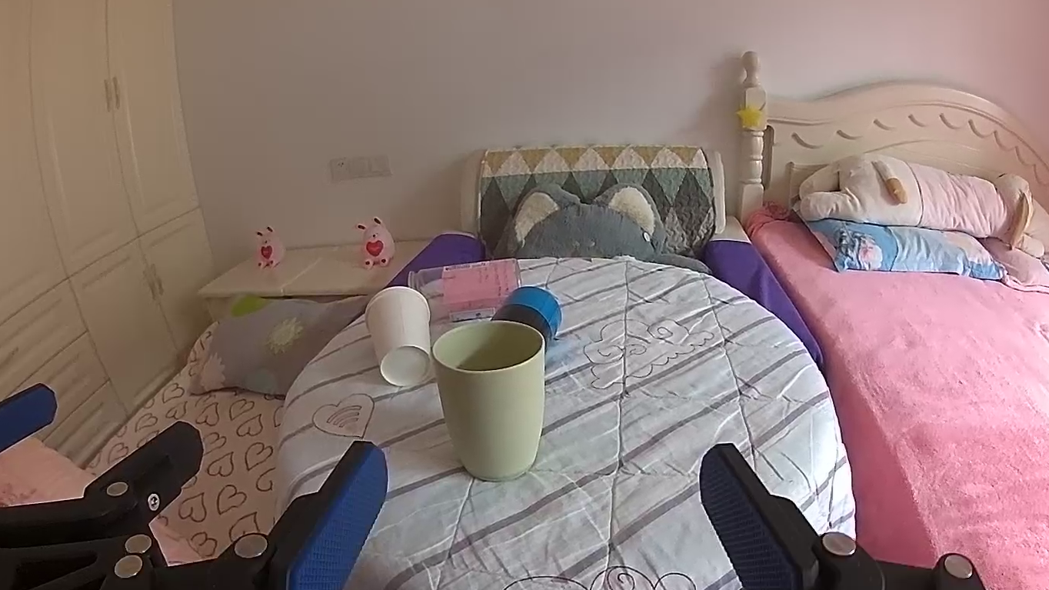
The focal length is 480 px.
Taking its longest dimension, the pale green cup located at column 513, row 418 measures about 12.0 centimeters.
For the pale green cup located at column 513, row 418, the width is 7.0 centimeters.
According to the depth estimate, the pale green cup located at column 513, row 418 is 31.3 centimeters from the camera.
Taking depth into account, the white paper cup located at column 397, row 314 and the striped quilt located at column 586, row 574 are 31.1 centimeters apart.
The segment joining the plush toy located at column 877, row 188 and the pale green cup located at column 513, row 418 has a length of 124.4 centimeters.
